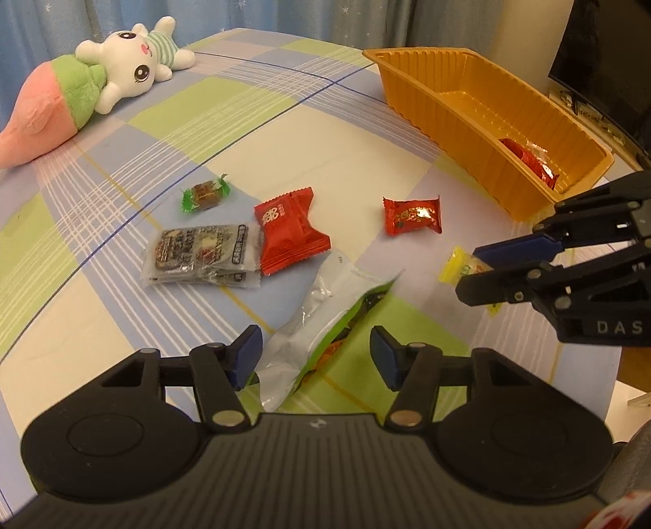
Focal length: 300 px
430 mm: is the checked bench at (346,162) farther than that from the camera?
no
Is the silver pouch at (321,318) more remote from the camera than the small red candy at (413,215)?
no
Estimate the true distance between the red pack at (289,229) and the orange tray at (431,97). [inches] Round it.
about 7 in
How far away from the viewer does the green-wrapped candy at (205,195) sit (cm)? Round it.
about 23 cm
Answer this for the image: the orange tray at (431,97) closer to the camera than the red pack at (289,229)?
no
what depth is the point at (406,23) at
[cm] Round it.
about 99 cm
